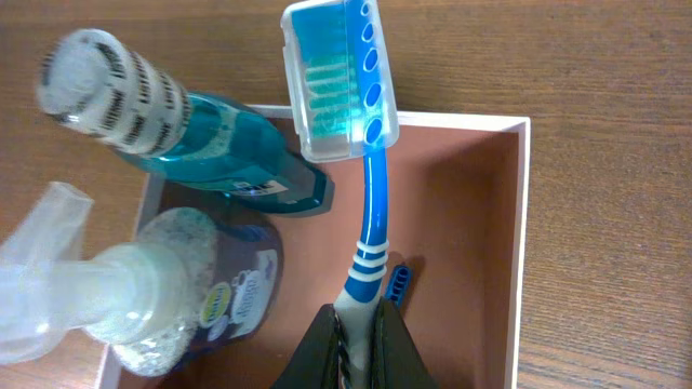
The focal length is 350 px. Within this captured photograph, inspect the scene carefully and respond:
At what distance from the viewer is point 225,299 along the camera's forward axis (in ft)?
0.606

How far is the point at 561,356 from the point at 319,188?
0.182 meters

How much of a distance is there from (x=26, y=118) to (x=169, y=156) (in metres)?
0.344

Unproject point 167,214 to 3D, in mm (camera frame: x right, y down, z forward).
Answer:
(-88, 11, 175)

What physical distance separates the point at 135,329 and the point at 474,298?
18.9cm

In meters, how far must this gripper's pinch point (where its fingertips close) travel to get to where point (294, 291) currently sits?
0.167

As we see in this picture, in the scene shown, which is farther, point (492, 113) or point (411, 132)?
point (492, 113)

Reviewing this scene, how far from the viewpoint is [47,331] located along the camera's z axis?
0.353 ft

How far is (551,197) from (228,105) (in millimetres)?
209

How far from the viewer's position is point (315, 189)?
226 mm

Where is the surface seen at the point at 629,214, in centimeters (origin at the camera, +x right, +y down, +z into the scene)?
(18.1, 1.3, 21.9)

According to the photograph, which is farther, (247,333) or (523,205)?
(247,333)

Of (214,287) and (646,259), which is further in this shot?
(646,259)

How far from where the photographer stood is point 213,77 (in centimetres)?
31.3

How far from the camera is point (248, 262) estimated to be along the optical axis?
7.99 inches

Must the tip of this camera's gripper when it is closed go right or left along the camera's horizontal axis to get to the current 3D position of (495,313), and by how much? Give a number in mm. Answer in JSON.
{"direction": "right", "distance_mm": 79}

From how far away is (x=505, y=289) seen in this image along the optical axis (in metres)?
0.156

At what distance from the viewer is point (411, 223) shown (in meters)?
0.245

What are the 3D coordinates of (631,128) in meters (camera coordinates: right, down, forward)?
(0.191, -0.043, 0.229)

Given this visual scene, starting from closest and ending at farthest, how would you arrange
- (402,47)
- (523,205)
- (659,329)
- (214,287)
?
1. (523,205)
2. (214,287)
3. (659,329)
4. (402,47)

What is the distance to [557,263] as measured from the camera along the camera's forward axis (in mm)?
223

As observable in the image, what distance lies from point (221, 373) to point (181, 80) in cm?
25.2

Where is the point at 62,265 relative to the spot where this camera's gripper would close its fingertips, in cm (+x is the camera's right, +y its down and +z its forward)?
(-8.9, -1.2, 1.5)

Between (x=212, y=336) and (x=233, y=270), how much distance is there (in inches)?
1.40

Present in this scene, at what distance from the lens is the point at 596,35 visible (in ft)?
0.808

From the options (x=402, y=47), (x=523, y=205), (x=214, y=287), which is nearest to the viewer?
(x=523, y=205)

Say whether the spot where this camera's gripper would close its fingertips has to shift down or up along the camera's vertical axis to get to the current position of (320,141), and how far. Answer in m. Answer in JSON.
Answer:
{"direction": "up", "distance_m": 0.048}
